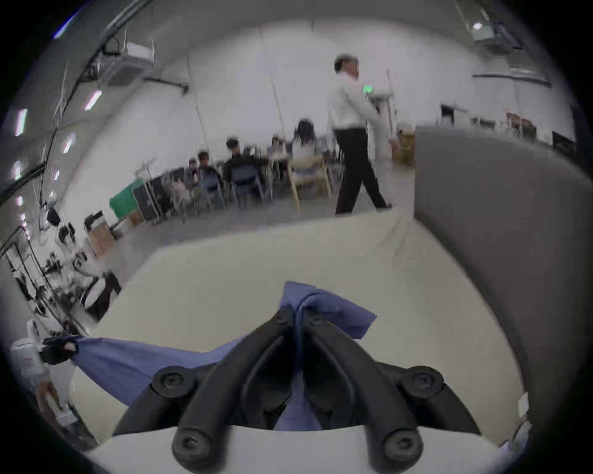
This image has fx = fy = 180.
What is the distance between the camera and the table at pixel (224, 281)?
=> Around 29.9 inches.
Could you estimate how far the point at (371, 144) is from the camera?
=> Depth: 197.1 inches.
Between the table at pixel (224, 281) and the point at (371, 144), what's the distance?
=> Somewhere around 239.0 inches.
